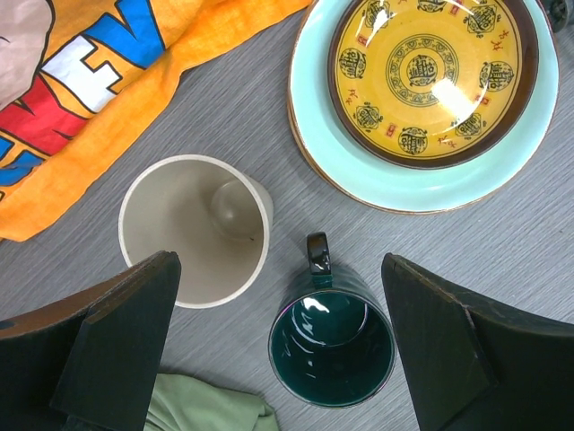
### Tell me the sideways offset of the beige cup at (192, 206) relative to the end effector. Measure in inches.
2.9 in left.

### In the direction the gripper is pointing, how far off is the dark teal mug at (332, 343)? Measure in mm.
Approx. 35 mm.

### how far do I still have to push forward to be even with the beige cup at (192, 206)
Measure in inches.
Approx. 4.3 in.

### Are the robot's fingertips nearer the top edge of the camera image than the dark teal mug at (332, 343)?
Yes.

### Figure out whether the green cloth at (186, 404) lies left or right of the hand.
Left.

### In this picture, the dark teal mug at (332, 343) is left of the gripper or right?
Right.

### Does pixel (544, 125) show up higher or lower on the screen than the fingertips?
Higher.

